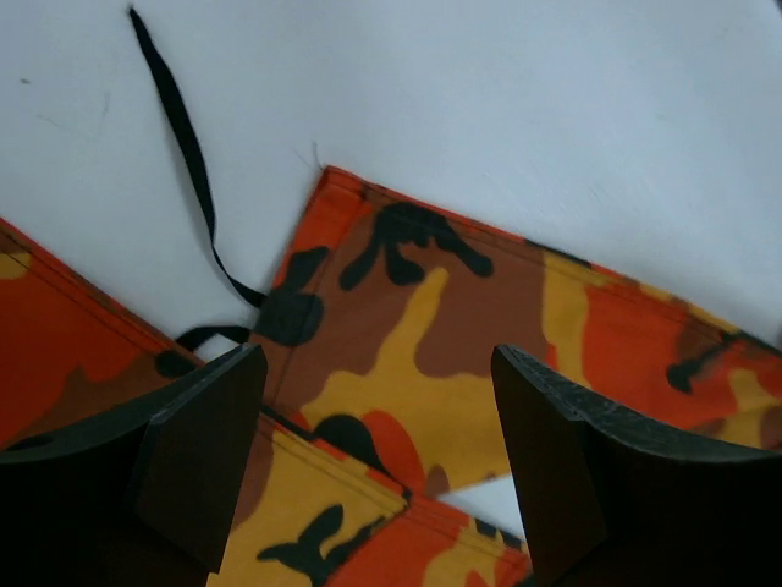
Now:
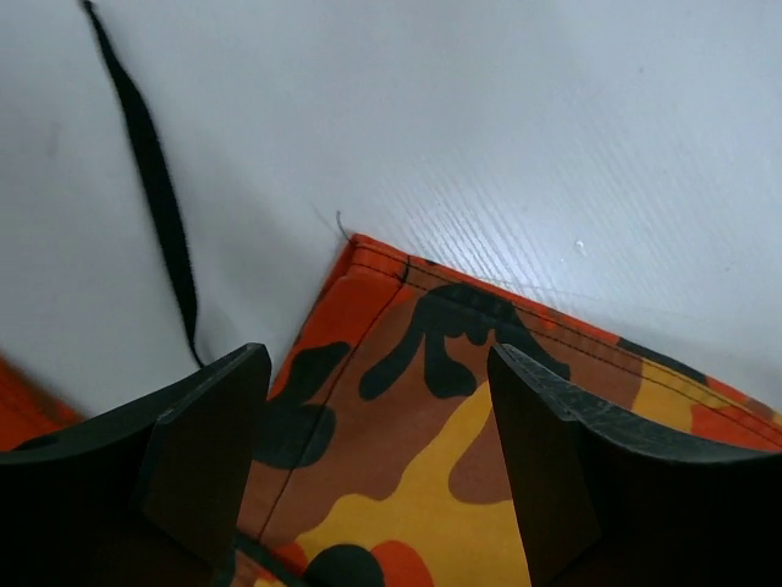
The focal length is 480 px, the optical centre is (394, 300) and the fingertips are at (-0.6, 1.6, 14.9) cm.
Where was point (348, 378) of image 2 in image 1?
[330, 274]
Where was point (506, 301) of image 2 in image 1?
[440, 215]
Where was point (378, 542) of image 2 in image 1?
[365, 411]
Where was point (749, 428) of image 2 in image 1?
[627, 299]
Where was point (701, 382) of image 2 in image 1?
[588, 267]
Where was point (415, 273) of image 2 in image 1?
[373, 194]
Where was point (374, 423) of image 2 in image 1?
[353, 308]
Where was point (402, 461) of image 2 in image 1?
[377, 340]
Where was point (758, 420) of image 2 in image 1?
[630, 291]
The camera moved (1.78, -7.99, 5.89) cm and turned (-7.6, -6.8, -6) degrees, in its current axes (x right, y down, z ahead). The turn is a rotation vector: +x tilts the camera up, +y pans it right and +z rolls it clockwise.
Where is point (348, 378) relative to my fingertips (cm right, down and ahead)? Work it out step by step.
Match in image 1: (330, 274)
Lens distortion: small
Corrected for the turn = (330, 274) rotated by (7.6, 6.8, 6) degrees = (393, 206)
Disparity in y = 206 - 378 = -172 px
Pixels from centre = 206 - 300 = -94 px
Depth = (focal length × move down - pixels from centre × move ahead) / disparity = (480 × (-7.99) - (-94) × 5.89) / (-172) = (-3835.2 - (-553.66)) / (-172) = -3281.54 / (-172) = 19.1 cm
Right of the camera = (x - centre x) × depth / focal length = (348 - 394) × 19.1 / 480 = -1.8 cm
Down from the camera = (y - centre y) × depth / focal length = (378 - 300) × 19.1 / 480 = 3.1 cm
From the fingertips = (right, down, depth) - fingertips = (-1.8, 3.1, 19.1) - (-0.6, 1.6, 14.9) = (-1.2, 1.5, 4.2) cm
Between the fingers? no
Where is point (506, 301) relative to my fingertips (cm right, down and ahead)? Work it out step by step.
Match in image 1: (440, 215)
Lens distortion: small
Corrected for the turn = (440, 215) rotated by (7.6, 6.8, 6) degrees = (514, 154)
Disparity in y = 154 - 301 = -147 px
Pixels from centre = 154 - 300 = -146 px
Depth = (focal length × move down - pixels from centre × move ahead) / disparity = (480 × (-7.99) - (-146) × 5.89) / (-147) = (-3835.2 - (-859.94)) / (-147) = -2975.26 / (-147) = 20.2 cm
Right of the camera = (x - centre x) × depth / focal length = (506 - 394) × 20.2 / 480 = 4.7 cm
Down from the camera = (y - centre y) × depth / focal length = (301 - 300) × 20.2 / 480 = 0.0 cm
From the fingertips = (right, down, depth) - fingertips = (4.7, 0.0, 20.2) - (-0.6, 1.6, 14.9) = (5.3, -1.6, 5.3) cm
Between the fingers? no
